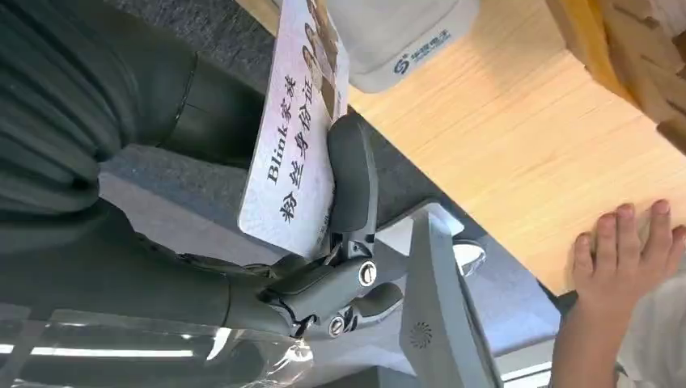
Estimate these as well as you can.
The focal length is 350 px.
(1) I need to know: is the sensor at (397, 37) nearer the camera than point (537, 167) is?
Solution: Yes.
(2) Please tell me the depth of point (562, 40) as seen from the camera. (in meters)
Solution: 0.235 m.
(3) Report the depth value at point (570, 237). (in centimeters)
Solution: 42.3 cm.
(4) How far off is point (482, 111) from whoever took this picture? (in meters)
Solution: 0.272 m.
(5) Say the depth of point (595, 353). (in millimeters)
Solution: 474 mm.
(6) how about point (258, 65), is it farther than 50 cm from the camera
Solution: Yes.
